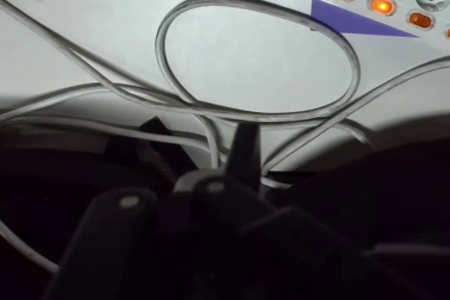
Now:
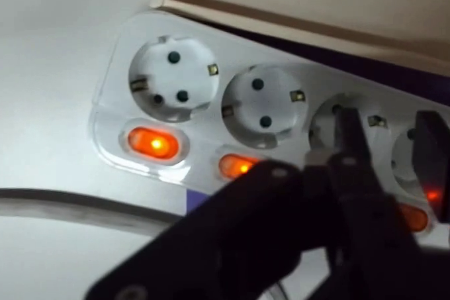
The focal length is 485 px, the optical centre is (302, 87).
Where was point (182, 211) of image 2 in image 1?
[308, 11]
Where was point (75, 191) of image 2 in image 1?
out of view
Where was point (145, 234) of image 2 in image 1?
[291, 21]
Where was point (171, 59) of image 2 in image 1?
out of view
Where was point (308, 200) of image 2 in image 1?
on the gripper
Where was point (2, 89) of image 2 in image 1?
out of view
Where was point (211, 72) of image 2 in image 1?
out of view
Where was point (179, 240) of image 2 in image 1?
on the gripper
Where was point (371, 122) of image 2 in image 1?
out of view
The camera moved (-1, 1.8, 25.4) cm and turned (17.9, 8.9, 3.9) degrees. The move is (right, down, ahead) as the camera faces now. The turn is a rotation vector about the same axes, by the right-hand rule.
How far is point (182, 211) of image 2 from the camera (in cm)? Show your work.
In image 1: (308, 11)
Lens distortion: small
Without the rotation = (308, 11) rotated by (-17.9, -8.9, -3.9) degrees = (232, 166)
Shift in x = 232 - 182 = 50 px
Pixels from centre = 232 - 302 = -70 px
Depth = (focal length · move right - pixels from centre · move ahead) / shift = (485 · (-1) - (-70) · 25.4) / 50 = (-485 - (-1778)) / 50 = 1293 / 50 = 25.9 cm
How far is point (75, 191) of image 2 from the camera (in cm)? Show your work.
In image 1: out of view, so can't triangulate
Depth by eye ≈ 24.6 cm
